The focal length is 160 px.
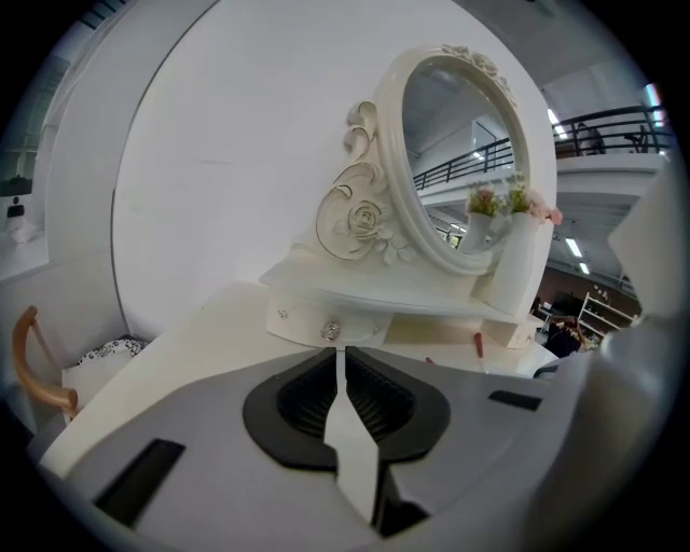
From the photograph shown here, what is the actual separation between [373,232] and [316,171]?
0.150 metres

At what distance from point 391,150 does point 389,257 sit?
0.200 meters

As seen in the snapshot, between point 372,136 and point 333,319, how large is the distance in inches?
12.28

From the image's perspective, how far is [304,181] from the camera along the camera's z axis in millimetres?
264

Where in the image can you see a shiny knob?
(331, 329)

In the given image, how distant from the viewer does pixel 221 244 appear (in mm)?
284

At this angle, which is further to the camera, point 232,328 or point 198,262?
point 198,262

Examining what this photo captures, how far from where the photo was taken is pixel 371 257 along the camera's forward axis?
30.6 centimetres

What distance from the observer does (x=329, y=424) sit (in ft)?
0.374

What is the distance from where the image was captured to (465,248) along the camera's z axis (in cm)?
42.5

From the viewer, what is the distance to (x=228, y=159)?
240 mm

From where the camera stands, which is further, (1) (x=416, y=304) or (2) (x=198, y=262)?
(2) (x=198, y=262)

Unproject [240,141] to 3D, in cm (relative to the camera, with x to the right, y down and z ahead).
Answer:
(-20.1, -25.6, 23.3)

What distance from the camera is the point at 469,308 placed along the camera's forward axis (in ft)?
0.820

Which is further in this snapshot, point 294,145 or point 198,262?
point 198,262

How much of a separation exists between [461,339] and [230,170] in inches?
24.13

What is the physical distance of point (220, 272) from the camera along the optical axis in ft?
0.982

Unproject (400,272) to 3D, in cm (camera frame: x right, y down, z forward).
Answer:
(11.5, -0.1, 32.3)
